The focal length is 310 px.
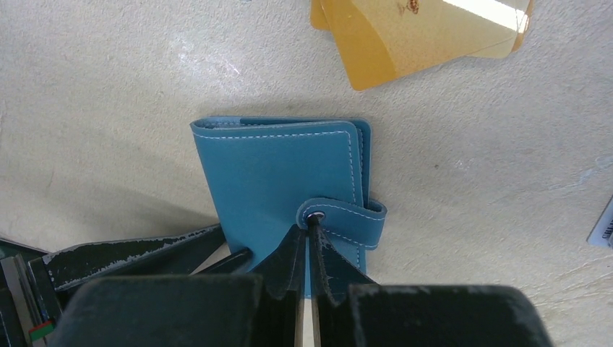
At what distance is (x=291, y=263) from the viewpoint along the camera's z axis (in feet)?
0.304

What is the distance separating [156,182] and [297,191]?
0.088 meters

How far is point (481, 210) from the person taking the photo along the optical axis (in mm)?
144

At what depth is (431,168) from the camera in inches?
5.42

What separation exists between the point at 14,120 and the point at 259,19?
156mm

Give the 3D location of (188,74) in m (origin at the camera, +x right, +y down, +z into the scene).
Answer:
(-0.054, -0.045, 0.136)

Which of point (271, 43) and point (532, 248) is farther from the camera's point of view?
point (532, 248)

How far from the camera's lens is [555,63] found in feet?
0.352

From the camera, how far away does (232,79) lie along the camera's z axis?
13.4 cm

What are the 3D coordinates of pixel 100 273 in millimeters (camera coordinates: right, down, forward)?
(-93, 42, 136)

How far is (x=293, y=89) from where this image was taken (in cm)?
13.1

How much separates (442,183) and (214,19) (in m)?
0.118

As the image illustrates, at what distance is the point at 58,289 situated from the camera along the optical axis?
0.127 m

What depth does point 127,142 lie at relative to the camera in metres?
0.164

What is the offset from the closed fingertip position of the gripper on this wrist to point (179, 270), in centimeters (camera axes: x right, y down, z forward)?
(-6.8, 2.2, 1.5)

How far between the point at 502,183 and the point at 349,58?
0.283 feet

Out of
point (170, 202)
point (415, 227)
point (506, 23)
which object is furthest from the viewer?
point (170, 202)

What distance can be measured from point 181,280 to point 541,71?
5.16 inches

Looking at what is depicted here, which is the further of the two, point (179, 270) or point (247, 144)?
point (179, 270)

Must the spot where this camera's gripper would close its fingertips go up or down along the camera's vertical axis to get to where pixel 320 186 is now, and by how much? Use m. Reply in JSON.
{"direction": "up", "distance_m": 0.023}

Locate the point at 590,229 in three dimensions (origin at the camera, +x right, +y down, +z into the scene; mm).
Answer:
(124, 23, 138)

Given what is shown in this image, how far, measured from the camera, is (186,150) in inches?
6.26

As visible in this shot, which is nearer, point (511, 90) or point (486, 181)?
point (511, 90)

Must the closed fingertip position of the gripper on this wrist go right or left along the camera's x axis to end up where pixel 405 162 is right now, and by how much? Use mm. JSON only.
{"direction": "right", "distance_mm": 43}

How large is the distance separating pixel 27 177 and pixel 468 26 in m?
0.253

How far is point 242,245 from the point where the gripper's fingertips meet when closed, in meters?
0.042

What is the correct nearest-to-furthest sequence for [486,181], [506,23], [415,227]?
[506,23] < [486,181] < [415,227]
